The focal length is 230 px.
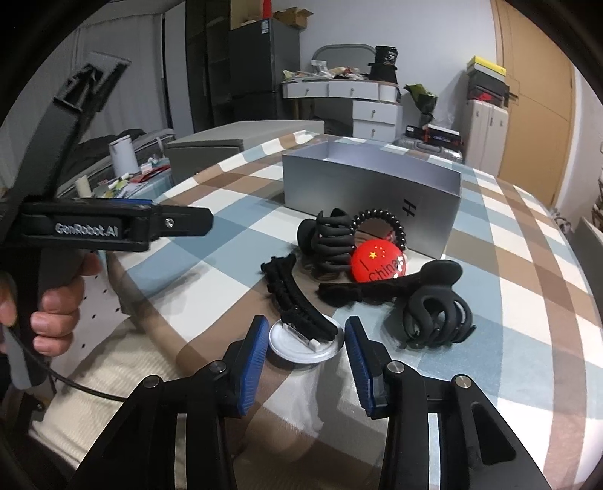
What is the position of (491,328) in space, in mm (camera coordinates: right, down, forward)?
(136, 50, 128)

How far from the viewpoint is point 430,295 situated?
0.396ft

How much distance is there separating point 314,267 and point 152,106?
3524 mm

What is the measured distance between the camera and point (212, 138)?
1.685 ft

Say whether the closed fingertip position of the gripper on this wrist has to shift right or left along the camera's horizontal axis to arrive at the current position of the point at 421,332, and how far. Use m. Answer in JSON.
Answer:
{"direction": "right", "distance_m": 0.060}

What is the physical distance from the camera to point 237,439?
0.283 feet

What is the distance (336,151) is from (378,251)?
7.19 inches

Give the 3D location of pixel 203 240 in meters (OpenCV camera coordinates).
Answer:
(-0.106, -0.021, 0.219)

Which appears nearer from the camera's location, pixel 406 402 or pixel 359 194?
pixel 406 402

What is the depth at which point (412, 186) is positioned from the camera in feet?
0.551

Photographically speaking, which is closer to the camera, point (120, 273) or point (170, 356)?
point (170, 356)

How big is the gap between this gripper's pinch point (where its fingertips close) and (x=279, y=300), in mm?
26

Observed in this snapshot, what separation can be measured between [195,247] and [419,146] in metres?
1.462

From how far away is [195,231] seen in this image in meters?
0.126

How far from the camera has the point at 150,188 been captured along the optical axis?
666mm

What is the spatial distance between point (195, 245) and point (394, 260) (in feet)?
0.604

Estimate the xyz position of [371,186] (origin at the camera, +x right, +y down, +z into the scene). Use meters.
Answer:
(0.055, -0.066, 0.190)

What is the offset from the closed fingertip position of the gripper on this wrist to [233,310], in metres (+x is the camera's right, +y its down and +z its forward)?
(-0.053, -0.003, 0.023)

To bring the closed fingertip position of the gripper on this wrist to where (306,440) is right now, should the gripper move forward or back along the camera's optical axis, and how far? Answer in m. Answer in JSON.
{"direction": "back", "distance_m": 0.042}

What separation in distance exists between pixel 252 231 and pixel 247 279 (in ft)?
0.229

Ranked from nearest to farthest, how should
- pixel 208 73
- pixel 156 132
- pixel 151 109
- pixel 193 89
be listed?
pixel 156 132 → pixel 208 73 → pixel 193 89 → pixel 151 109

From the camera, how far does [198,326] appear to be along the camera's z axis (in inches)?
5.53

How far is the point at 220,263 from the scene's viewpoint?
0.191 meters

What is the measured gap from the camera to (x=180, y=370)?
0.116 metres

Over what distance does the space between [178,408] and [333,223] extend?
0.138 meters

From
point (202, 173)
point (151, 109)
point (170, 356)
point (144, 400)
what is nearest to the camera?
point (144, 400)

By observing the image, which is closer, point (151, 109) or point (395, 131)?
point (395, 131)
